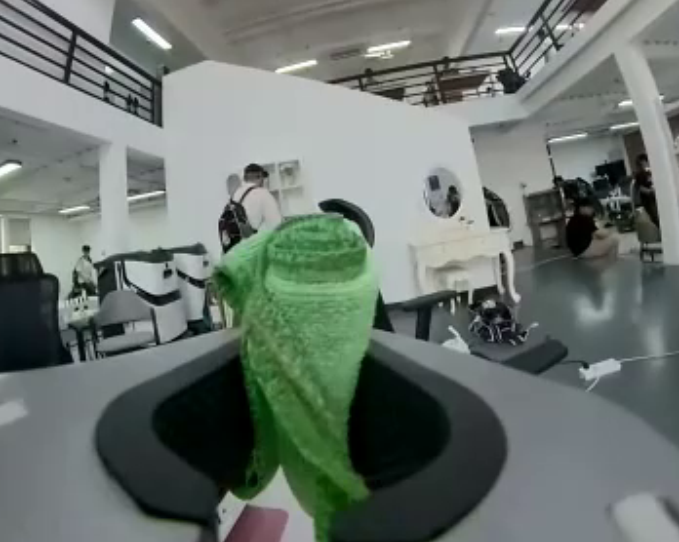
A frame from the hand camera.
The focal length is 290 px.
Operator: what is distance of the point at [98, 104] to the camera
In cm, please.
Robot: 218.8 centimetres
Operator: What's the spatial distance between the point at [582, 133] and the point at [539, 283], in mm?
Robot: 4308 millimetres
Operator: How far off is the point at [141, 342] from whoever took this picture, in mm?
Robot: 1944 millimetres
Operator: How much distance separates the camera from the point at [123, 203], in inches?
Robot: 107.0 inches
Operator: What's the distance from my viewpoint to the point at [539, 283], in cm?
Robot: 327.5 centimetres
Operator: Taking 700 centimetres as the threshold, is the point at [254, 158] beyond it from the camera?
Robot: no
